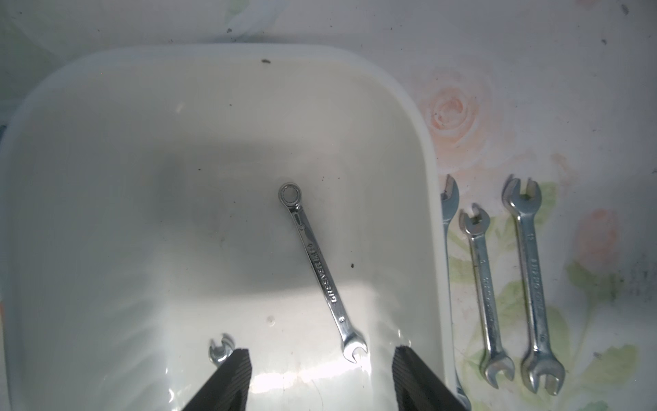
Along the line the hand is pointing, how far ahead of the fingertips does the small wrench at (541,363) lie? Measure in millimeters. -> That'd be 46 millimeters.
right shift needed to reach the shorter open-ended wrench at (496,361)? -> Yes
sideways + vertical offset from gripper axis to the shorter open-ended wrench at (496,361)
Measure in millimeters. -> Move 129 millimeters right and 79 millimeters down.
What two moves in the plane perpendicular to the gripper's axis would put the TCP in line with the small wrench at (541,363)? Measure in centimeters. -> It's 16.7 centimeters right and 8.4 centimeters down in the gripper's frame.
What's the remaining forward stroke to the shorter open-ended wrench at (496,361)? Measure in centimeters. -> 4.4 centimeters forward.
